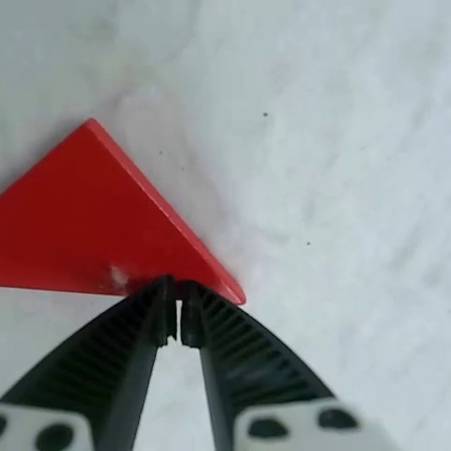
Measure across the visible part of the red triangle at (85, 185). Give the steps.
Actual size: about 4.8 cm
Opposite edges: (78, 292), (91, 119)
Apparent size = sqrt((91 - 78)^2 + (292 - 119)^2) = 173 px
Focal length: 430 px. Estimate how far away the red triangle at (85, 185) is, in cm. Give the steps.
Distance from the camera = focal length * actual size / apparent size = 430 * 4.8 / 173 = 11.9 cm
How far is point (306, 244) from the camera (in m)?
0.13
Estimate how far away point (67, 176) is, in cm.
10.9
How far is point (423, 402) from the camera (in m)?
0.15
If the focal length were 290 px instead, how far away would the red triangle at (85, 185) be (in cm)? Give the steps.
Distance from the camera = focal length * actual size / apparent size = 290 * 4.8 / 173 = 8.0 cm
